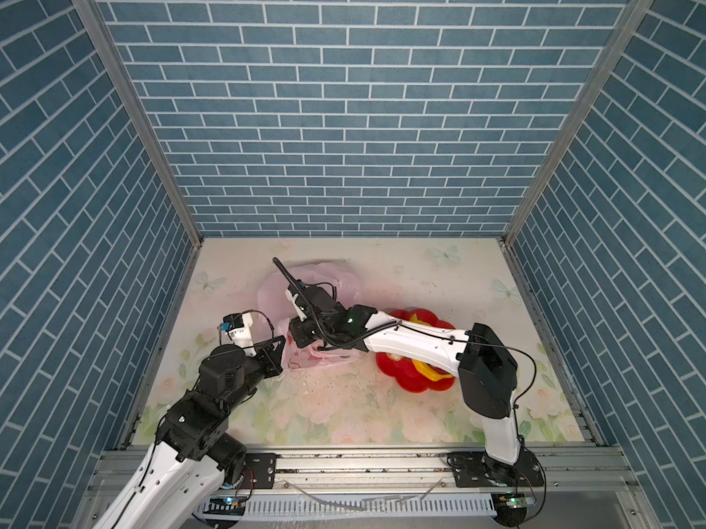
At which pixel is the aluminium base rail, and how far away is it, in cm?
(409, 476), 75.1 cm
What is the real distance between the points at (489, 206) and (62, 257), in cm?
122.6
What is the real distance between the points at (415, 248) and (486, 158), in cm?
37.7
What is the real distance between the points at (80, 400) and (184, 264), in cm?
57.8
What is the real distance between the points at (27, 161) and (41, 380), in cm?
40.3
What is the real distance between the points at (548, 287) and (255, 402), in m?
0.95
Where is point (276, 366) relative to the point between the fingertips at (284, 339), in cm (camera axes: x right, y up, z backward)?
0.3, -2.9, 10.4
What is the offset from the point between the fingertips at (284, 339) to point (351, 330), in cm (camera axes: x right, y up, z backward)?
14.7, 4.2, 11.3
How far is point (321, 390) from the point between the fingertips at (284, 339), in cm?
22.9
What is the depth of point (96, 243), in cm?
75.8
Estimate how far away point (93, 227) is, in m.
0.74
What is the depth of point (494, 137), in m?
0.97
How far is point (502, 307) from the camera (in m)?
1.06
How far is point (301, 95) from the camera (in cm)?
87.3
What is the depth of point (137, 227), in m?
0.92
